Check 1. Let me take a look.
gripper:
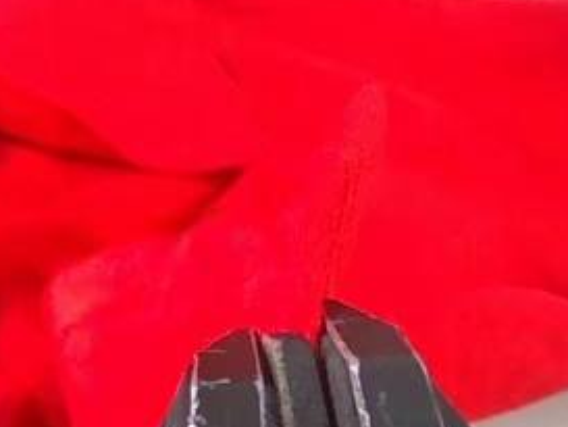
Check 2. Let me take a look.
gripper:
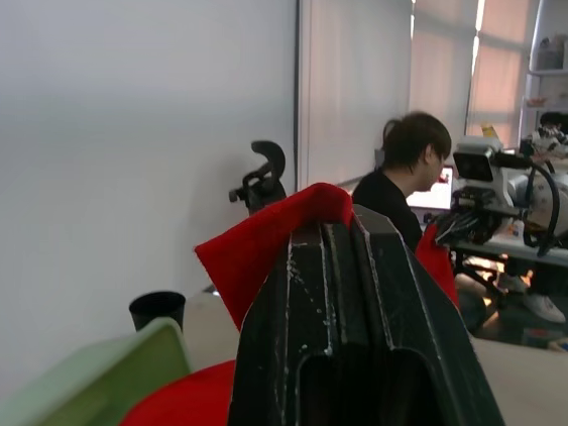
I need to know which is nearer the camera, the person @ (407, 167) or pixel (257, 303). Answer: Should be pixel (257, 303).
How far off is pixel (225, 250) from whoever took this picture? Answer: About 9.2 cm.
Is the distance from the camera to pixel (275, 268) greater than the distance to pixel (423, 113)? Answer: No
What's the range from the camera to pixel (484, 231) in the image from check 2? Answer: 41.7 cm from the camera.
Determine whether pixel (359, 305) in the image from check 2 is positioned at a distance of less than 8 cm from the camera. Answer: Yes
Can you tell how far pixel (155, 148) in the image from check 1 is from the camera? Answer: Maybe 19.8 cm.
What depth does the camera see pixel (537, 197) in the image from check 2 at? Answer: Pixel (537, 197) in the image from check 2 sits about 41.0 cm away.
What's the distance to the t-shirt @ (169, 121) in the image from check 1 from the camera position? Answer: Around 20.2 cm.
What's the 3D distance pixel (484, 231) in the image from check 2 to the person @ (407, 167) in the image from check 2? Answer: About 64.1 cm, straight-line.
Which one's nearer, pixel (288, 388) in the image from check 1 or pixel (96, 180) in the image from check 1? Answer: Pixel (288, 388) in the image from check 1 is closer.
